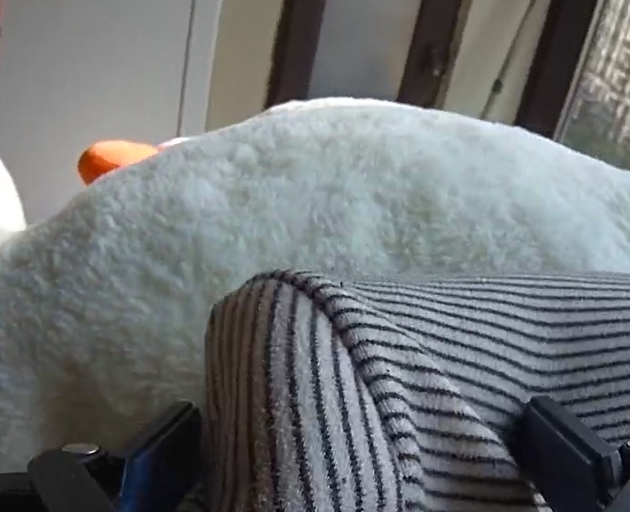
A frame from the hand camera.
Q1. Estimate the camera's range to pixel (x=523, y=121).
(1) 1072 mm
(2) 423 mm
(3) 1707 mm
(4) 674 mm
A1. (3) 1707 mm

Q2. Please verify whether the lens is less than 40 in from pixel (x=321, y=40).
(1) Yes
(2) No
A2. (2) No

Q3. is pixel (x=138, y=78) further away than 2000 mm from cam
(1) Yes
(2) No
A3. (2) No

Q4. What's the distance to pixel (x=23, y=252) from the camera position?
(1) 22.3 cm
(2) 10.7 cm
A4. (1) 22.3 cm

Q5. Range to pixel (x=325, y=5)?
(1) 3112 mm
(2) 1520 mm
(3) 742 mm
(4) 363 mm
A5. (2) 1520 mm

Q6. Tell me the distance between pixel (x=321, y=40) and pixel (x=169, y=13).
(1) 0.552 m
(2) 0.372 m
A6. (2) 0.372 m

